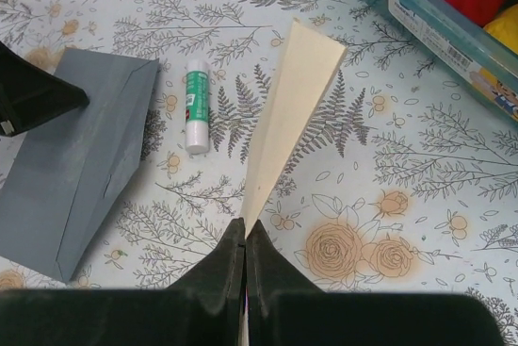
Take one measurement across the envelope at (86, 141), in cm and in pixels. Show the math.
Actual size ≈ 21.8 cm
Edge pixels: (29, 267), (125, 56)
Apparent size = √((125 - 29)² + (267 - 56)²) = 232 px
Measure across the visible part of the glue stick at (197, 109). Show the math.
Actual size ≈ 8.4 cm
Edge pixels: (197, 59), (197, 153)
Apparent size = 153 - 59 = 94 px
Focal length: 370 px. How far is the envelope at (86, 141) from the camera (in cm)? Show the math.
Distance from the camera = focal length · actual size / apparent size = 370 · 21.8 / 232 = 34.8 cm
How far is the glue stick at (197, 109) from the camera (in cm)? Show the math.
Distance from the camera = focal length · actual size / apparent size = 370 · 8.4 / 94 = 33.1 cm
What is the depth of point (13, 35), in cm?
41.9
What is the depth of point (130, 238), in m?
0.314
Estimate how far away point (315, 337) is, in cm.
3.1
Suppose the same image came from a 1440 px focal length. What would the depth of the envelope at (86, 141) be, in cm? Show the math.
Distance from the camera = focal length · actual size / apparent size = 1440 · 21.8 / 232 = 135.3 cm
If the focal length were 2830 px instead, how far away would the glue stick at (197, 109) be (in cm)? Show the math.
Distance from the camera = focal length · actual size / apparent size = 2830 · 8.4 / 94 = 252.9 cm
